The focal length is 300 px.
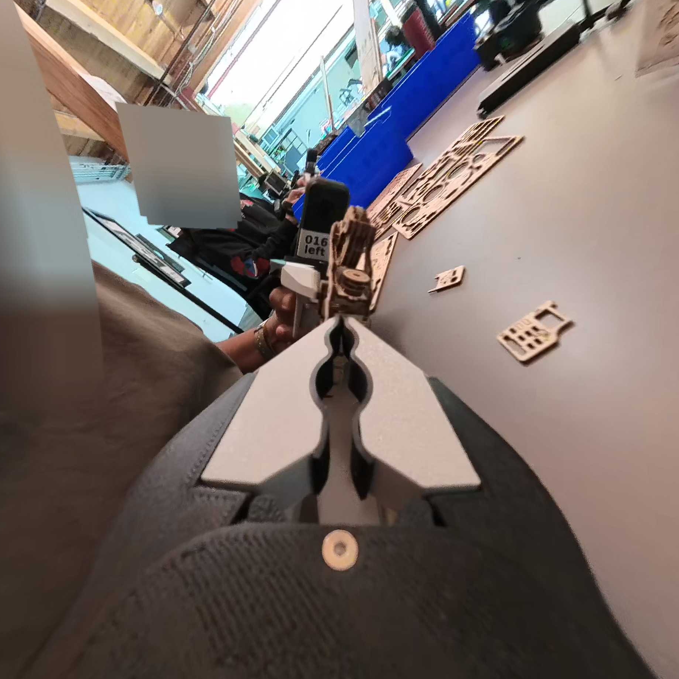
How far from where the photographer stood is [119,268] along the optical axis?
3.550 m

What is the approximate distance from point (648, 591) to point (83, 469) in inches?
10.48

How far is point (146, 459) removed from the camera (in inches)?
8.07

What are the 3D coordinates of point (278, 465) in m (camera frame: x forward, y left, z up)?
(0.067, 0.014, -0.029)

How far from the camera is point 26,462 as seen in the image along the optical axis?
0.164m

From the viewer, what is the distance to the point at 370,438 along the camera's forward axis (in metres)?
0.074

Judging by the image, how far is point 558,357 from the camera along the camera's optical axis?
6.23 inches

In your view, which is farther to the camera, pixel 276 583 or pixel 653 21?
pixel 653 21

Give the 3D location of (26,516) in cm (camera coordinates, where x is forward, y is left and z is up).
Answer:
(15.0, 15.8, -9.1)

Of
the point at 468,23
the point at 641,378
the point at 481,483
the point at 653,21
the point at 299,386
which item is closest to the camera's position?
the point at 481,483

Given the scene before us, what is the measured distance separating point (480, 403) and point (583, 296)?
8.5 centimetres

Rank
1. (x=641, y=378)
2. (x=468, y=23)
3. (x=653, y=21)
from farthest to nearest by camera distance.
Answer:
1. (x=468, y=23)
2. (x=653, y=21)
3. (x=641, y=378)

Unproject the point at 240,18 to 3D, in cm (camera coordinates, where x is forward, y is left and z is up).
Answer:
(450.3, 144.9, 469.8)

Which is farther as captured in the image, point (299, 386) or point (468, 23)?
point (468, 23)

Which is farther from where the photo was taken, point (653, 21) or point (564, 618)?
point (653, 21)

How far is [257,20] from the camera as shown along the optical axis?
15.639ft

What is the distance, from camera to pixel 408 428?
7.6cm

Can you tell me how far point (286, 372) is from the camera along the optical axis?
3.75 inches

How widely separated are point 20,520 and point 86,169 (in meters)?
5.603

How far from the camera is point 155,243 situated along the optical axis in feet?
12.328

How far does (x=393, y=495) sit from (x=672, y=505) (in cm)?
10.7

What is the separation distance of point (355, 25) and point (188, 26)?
5.030 metres
